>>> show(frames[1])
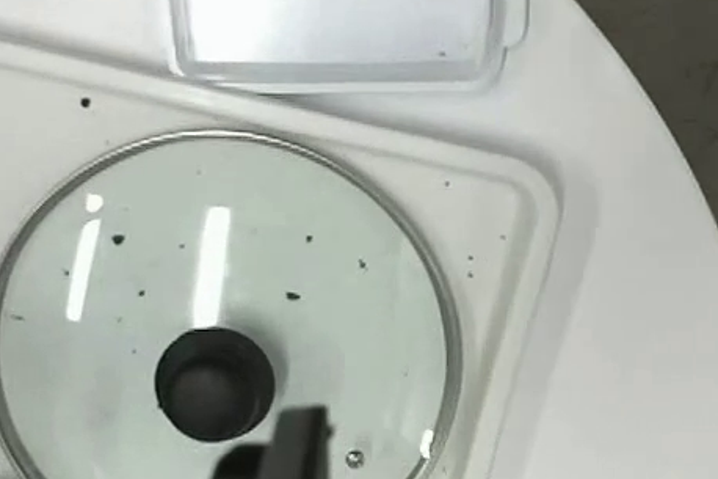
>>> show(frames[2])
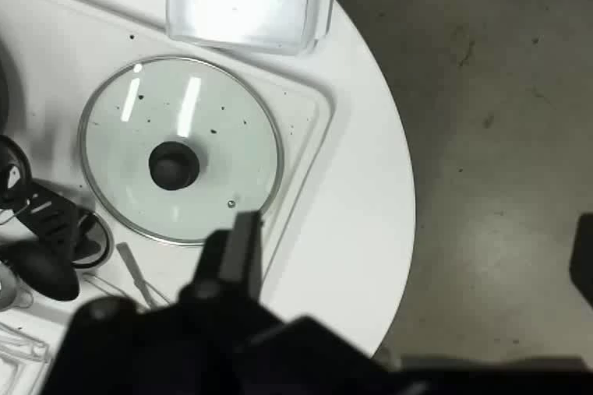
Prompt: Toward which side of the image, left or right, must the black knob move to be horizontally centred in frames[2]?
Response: right

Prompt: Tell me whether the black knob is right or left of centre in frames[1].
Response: left

